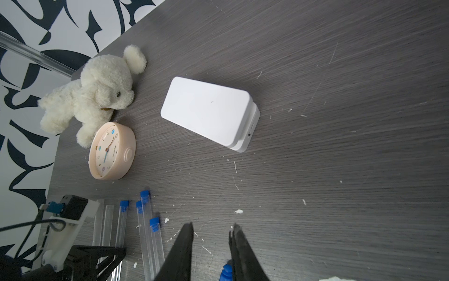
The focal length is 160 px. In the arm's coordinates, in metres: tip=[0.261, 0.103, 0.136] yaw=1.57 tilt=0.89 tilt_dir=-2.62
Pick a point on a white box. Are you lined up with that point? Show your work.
White box: at (215, 110)
Where the gripper would land, going straight down: (270, 210)
Error right in the picture ≈ -0.044 m
Error up in the picture ≈ 0.113 m
Picture right, in the arm's axes = (cos(yaw), sin(yaw)) = (cos(1.57), sin(1.57)) = (0.001, 1.000)
Picture up, in the arm's axes = (-sin(yaw), cos(yaw)) = (-1.000, 0.001)
Move = error right · picture right + error up · picture up = -0.044 · (0.001, 1.000) + 0.113 · (-1.000, 0.001) = (-0.113, -0.044) m
Goal = tip + move = (0.261, 0.103) + (-0.113, -0.044) = (0.148, 0.059) m
Length of the move = √((-0.113)² + (-0.044)²) = 0.121 m
Lined up (within 0.02 m)? 0.121 ≥ 0.02, so no
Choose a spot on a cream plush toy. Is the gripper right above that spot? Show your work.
Cream plush toy: at (88, 98)
Where the gripper would land, going straight down: (270, 210)
Error right in the picture ≈ -0.311 m
Error up in the picture ≈ 0.182 m
Picture right, in the arm's axes = (cos(yaw), sin(yaw)) = (cos(1.57), sin(1.57)) = (0.001, 1.000)
Picture up, in the arm's axes = (-sin(yaw), cos(yaw)) = (-1.000, 0.001)
Move = error right · picture right + error up · picture up = -0.311 · (0.001, 1.000) + 0.182 · (-1.000, 0.001) = (-0.182, -0.311) m
Goal = tip + move = (0.261, 0.103) + (-0.182, -0.311) = (0.079, -0.208) m
Length of the move = √((-0.182)² + (-0.311)²) = 0.360 m
Lined up (within 0.02 m)? 0.360 ≥ 0.02, so no
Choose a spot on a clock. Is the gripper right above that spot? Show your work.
Clock: at (113, 148)
Where the gripper would land, going straight down: (270, 210)
Error right in the picture ≈ -0.316 m
Error up in the picture ≈ 0.101 m
Picture right, in the arm's axes = (cos(yaw), sin(yaw)) = (cos(1.57), sin(1.57)) = (0.001, 1.000)
Picture up, in the arm's axes = (-sin(yaw), cos(yaw)) = (-1.000, 0.001)
Move = error right · picture right + error up · picture up = -0.316 · (0.001, 1.000) + 0.101 · (-1.000, 0.001) = (-0.101, -0.316) m
Goal = tip + move = (0.261, 0.103) + (-0.101, -0.316) = (0.160, -0.213) m
Length of the move = √((-0.101)² + (-0.316)²) = 0.332 m
Lined up (within 0.02 m)? 0.332 ≥ 0.02, so no
